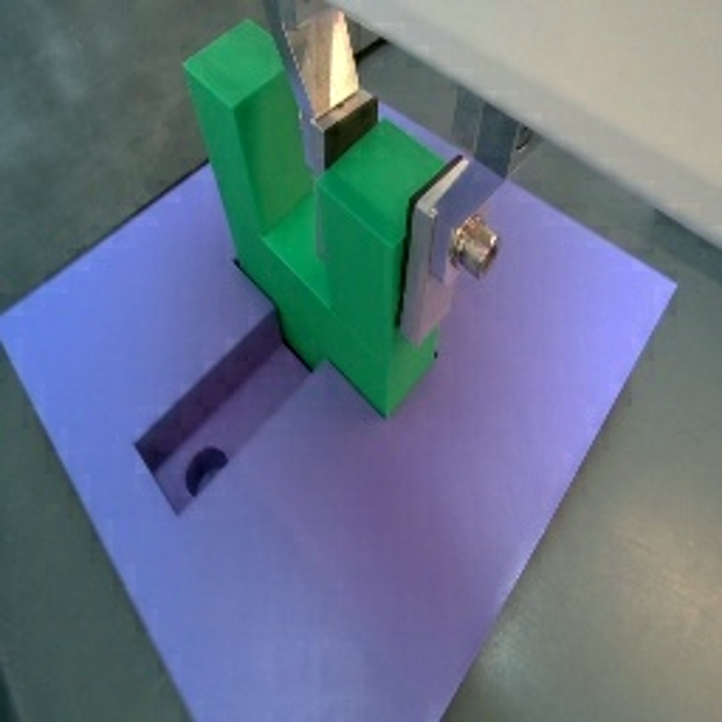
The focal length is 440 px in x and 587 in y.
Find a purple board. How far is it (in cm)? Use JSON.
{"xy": [342, 562], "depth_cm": 15.0}
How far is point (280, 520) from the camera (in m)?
0.158
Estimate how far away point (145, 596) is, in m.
0.148
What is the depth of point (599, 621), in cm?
18.7
